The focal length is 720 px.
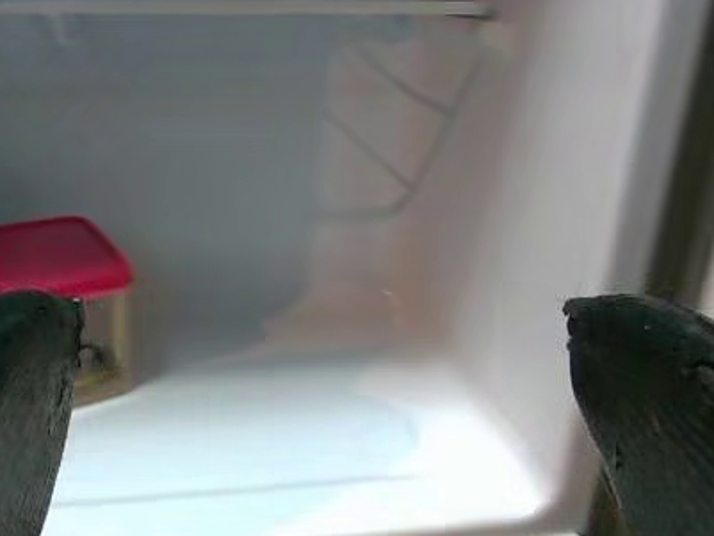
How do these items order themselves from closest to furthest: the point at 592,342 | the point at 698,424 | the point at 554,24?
the point at 698,424, the point at 592,342, the point at 554,24

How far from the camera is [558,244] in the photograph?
292mm

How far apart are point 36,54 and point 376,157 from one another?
0.202m

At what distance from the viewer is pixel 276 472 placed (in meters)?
0.320

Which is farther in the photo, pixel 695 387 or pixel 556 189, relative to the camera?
pixel 556 189

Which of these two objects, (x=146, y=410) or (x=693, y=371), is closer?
(x=693, y=371)

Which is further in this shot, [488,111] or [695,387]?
[488,111]

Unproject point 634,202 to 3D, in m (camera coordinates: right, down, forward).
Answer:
(0.092, -0.022, 0.251)

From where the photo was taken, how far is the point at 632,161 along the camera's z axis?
0.247m

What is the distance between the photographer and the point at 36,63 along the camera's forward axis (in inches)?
14.18

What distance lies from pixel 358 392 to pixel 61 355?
29.8 cm

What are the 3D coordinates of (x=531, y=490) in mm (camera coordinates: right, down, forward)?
(72, 94, 315)

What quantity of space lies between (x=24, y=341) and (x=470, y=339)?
310mm

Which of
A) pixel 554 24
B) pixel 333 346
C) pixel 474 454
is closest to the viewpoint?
pixel 554 24

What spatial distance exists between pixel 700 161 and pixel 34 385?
8.59 inches

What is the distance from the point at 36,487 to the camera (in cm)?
8.0

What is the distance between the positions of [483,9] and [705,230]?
152 mm

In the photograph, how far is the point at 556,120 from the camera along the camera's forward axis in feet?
0.945

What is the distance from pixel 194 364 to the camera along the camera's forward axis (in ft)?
1.266

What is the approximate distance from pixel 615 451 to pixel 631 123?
0.178m

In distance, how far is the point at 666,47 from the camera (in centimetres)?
23.2

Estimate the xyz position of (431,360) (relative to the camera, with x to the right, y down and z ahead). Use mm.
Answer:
(40, 51, 404)

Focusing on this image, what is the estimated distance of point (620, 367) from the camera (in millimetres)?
92
